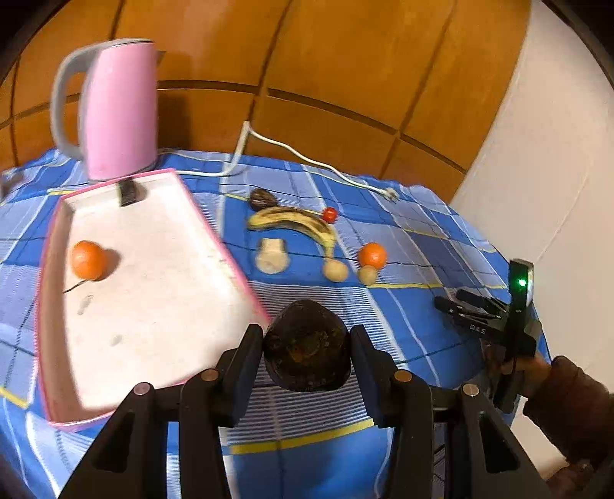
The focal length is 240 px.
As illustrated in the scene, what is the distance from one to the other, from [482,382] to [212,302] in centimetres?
33.6

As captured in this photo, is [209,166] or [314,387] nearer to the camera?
[314,387]

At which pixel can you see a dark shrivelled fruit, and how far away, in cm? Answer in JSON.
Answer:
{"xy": [306, 346], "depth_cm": 10.5}

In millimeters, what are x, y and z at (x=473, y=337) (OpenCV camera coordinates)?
(245, 101, 269)

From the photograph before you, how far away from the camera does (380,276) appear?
0.308m

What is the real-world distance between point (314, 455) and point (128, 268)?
9.08 inches

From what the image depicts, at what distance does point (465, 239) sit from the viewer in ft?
1.862

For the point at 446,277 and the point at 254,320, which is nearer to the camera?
the point at 254,320

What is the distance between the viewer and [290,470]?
116 millimetres

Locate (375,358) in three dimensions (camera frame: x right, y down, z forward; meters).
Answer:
(0.027, 0.036, 0.085)

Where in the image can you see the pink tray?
(226, 250)

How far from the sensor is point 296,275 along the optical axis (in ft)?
0.847

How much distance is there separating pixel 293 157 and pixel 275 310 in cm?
43.8

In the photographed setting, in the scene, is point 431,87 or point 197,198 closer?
point 197,198

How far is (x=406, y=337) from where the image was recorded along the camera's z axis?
9.31 inches

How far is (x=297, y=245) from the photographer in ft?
0.985

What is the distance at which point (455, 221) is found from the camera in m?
0.642

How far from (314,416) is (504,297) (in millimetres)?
552

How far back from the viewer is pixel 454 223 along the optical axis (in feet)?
2.057
